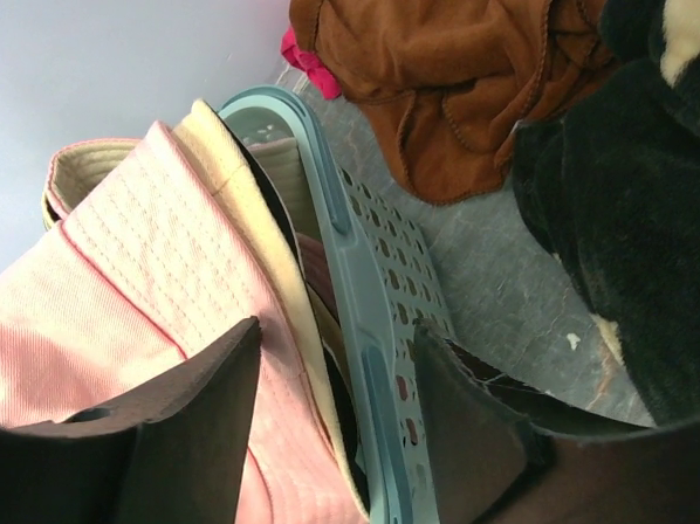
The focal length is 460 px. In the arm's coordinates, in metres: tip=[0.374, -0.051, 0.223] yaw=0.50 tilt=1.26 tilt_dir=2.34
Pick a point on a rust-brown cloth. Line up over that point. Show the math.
Rust-brown cloth: at (441, 75)
Going straight down, the gripper lands at: (336, 333)
Gap right in the image ≈ -0.025 m (measured in the arm's xy plane; from this camera angle, the point appears right of the landing spot)
Gap up in the image ≈ 0.217 m
Image right, in the arm's axes = (cos(yaw), sin(yaw)) = (cos(0.50), sin(0.50)) = (0.878, 0.479)
Image up, in the arm's axes = (-sin(yaw), cos(yaw)) = (-0.479, 0.878)
Move = gap right × image right + gap up × image up = -0.025 × (0.878, 0.479) + 0.217 × (-0.479, 0.878) = (-0.126, 0.179) m
New position = tip + move = (0.374, -0.051) + (-0.126, 0.179) = (0.248, 0.128) m
Length of the move = √((-0.126)² + 0.179²) = 0.219 m
Already lined up (within 0.02 m)? 0.219 ≥ 0.02, so no
